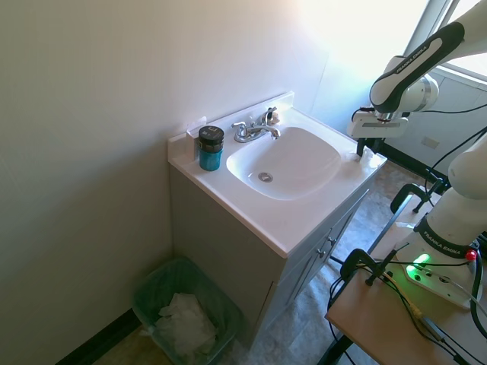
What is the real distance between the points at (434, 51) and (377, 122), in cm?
30.7
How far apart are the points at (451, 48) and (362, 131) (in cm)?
34.6
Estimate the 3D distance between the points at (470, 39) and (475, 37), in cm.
0.7
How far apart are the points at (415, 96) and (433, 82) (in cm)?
6.9
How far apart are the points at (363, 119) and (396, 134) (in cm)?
15.3
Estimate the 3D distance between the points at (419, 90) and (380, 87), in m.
0.097
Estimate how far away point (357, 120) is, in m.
0.918
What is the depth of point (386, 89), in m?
0.755
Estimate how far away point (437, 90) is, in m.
0.777
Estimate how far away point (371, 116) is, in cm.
92.1
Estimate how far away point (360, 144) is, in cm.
99.5
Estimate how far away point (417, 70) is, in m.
0.684
